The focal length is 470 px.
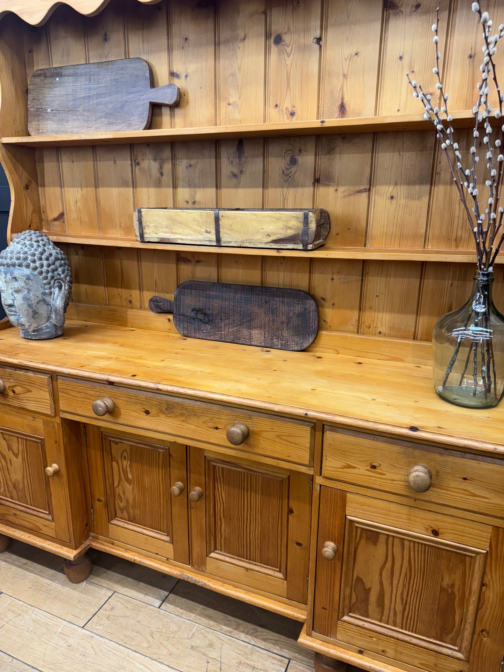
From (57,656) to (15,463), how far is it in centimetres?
63

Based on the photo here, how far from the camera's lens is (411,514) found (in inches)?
44.9

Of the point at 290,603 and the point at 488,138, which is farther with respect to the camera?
the point at 290,603

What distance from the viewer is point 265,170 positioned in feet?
5.12

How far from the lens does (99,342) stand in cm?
171

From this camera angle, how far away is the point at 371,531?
3.94 ft

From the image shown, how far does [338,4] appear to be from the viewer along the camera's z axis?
1351 millimetres

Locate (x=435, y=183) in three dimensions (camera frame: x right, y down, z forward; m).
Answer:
(0.54, -0.44, 1.38)

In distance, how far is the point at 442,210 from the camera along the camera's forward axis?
139cm

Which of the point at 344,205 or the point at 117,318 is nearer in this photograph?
the point at 344,205

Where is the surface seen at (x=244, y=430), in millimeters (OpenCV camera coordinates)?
(-20, 248, 1244)

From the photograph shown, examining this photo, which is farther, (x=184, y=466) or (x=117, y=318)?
(x=117, y=318)

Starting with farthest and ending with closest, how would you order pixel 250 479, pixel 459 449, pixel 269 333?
1. pixel 269 333
2. pixel 250 479
3. pixel 459 449

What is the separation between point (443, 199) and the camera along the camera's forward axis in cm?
138

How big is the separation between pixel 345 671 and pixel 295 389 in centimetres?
85

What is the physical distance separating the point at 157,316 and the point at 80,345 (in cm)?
31

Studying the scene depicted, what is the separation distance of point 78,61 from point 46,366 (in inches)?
43.4

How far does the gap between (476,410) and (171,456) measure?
35.0 inches

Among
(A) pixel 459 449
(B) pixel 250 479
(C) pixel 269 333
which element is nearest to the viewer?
(A) pixel 459 449

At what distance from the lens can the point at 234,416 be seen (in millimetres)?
1278

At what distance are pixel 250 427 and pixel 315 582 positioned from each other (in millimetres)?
468

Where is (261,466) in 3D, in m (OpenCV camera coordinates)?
(0.03, 0.37, 1.35)

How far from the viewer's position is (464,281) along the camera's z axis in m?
1.43
